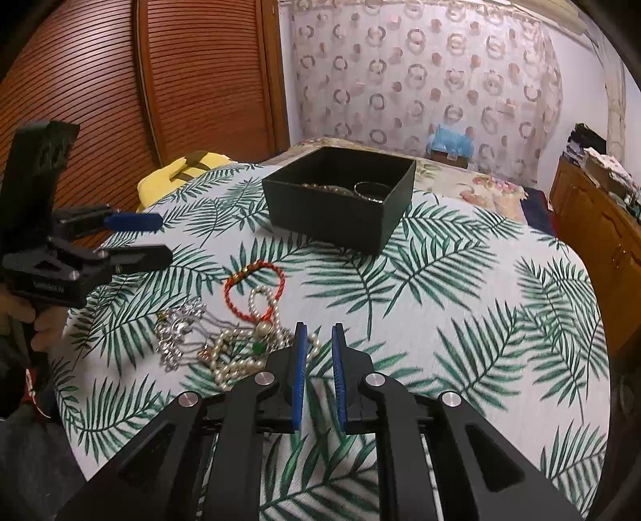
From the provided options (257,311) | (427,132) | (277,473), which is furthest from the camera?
(427,132)

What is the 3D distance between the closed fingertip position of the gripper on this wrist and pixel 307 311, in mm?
55

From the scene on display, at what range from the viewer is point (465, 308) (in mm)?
170

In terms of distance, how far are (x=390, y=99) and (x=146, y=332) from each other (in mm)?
2156

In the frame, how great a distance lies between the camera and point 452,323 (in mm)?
162

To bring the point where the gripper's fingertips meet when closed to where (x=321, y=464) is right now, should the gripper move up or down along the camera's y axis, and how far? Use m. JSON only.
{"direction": "down", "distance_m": 0.070}

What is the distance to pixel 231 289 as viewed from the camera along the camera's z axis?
0.676 ft

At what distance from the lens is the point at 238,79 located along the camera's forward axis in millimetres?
897

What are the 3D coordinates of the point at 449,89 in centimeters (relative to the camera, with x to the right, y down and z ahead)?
(100.5, -139.3, 131.8)

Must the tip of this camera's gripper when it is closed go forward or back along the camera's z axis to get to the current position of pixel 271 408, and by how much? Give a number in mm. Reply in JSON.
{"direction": "back", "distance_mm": 63}

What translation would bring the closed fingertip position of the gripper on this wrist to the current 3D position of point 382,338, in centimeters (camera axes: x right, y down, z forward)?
(4.2, 1.0, 3.2)

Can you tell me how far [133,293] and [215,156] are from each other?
2.155 ft

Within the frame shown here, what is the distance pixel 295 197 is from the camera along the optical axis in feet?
0.729

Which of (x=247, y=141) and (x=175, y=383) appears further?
(x=247, y=141)

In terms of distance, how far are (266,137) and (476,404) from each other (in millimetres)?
1463

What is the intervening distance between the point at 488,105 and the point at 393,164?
1.911 m

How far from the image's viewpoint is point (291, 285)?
0.668 ft

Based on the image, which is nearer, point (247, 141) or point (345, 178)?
point (345, 178)

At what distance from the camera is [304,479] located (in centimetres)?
9.8

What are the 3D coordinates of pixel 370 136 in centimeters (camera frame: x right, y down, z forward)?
(44.8, -116.9, 189.1)

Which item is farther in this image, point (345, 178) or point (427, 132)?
point (427, 132)

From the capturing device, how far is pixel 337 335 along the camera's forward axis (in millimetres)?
109

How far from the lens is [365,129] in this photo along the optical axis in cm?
187.3

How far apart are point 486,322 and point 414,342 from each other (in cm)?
6.6

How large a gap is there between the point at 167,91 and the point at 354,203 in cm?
97.7

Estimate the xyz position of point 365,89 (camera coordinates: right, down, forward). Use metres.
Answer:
(0.384, -1.498, 1.625)

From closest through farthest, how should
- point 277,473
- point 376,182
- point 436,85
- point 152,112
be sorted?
1. point 277,473
2. point 376,182
3. point 152,112
4. point 436,85
